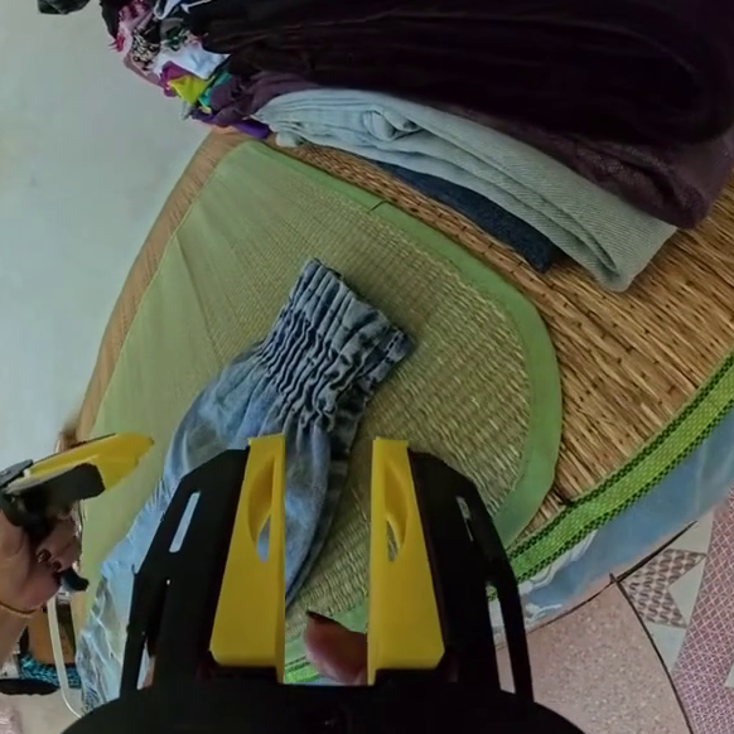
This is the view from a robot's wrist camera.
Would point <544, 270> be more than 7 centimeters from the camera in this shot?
Yes.
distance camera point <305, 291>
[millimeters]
Its depth is about 222 millimeters.
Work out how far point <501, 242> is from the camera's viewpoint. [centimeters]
Maybe 18.9 centimeters.
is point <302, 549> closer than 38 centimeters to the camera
Yes.
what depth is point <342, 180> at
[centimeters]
Depth: 30.4 centimeters.
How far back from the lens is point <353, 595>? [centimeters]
About 17.2 centimeters.
